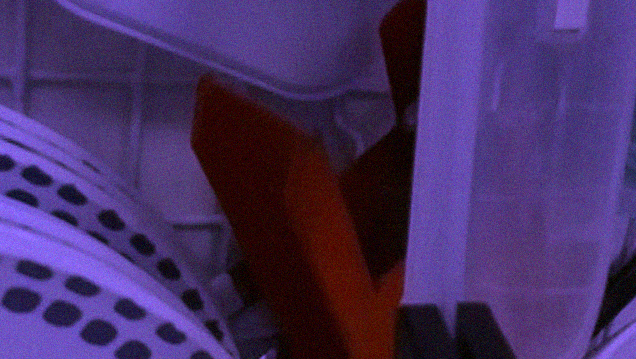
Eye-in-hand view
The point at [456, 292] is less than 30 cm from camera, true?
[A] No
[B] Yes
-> [B] Yes
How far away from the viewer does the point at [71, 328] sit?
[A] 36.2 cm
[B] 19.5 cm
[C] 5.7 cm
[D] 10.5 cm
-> [B] 19.5 cm
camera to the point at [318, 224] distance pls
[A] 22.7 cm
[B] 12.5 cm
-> [A] 22.7 cm
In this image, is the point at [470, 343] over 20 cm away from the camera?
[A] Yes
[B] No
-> [B] No
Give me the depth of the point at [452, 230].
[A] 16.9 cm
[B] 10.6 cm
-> [A] 16.9 cm
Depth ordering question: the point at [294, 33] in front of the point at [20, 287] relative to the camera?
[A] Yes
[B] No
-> [B] No
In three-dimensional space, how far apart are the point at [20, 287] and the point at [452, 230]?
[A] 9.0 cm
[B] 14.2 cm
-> [A] 9.0 cm
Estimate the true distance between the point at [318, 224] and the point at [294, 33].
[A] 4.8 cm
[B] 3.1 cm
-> [A] 4.8 cm
